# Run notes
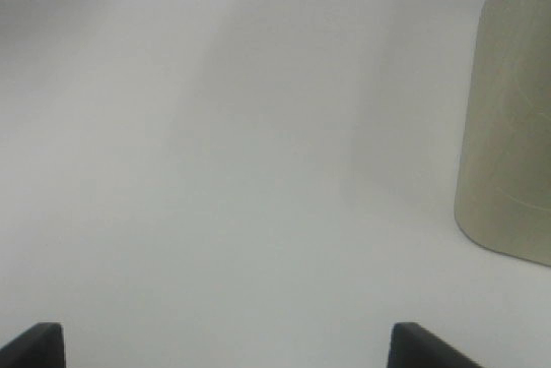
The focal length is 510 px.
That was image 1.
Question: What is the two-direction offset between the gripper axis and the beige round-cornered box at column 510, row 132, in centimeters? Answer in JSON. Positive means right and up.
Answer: {"right_cm": 17.4, "up_cm": 1.5}

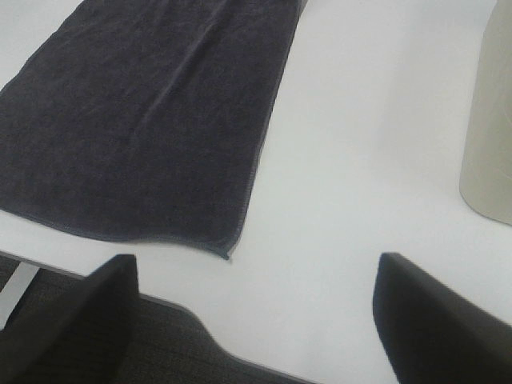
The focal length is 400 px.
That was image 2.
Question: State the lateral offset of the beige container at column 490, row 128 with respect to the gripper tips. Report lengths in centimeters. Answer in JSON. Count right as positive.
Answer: {"right_cm": 20.1}

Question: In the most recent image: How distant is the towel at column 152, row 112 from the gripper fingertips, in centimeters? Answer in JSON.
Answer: {"estimate_cm": 37.6}

